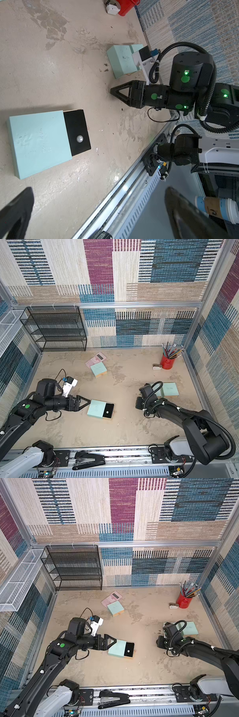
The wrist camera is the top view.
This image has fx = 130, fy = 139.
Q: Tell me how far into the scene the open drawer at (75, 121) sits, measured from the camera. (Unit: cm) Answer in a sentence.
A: The open drawer at (75, 121) lies at roughly 26.9 cm from the camera.
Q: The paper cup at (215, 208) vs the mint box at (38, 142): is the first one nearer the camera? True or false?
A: false
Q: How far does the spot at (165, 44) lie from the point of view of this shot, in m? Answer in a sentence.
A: The spot at (165, 44) lies at roughly 0.658 m from the camera.
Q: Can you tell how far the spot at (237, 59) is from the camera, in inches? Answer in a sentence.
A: Along the camera's viewing axis, the spot at (237, 59) is 22.0 in out.
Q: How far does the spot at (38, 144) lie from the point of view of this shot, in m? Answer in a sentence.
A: The camera is separated from the spot at (38, 144) by 0.203 m.
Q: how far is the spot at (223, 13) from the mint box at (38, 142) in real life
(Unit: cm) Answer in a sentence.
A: A string stretched from the mint box at (38, 142) to the spot at (223, 13) would measure 71.4 cm.
